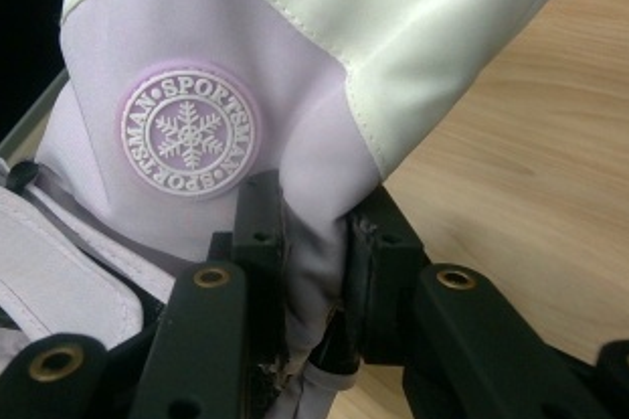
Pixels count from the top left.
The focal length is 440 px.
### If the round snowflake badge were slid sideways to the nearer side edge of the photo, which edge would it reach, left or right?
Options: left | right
left

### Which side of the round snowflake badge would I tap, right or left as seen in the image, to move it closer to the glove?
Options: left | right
left

